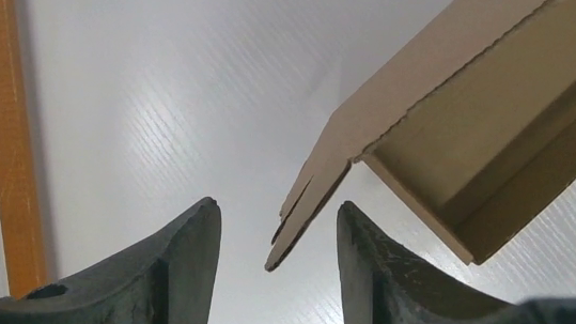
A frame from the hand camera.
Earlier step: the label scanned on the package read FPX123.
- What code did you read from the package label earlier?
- It was FPX123.
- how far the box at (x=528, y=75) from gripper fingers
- about 17.5 centimeters
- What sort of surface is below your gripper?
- It is a plain, smooth, pale grey or white surface.
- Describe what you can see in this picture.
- An open brown cardboard box with its flap sticking out between my two dark gripper fingers, on a plain pale surface with a brown strip along the left edge.
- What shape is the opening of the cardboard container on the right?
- It looks rectangular, though part of it is out of view.
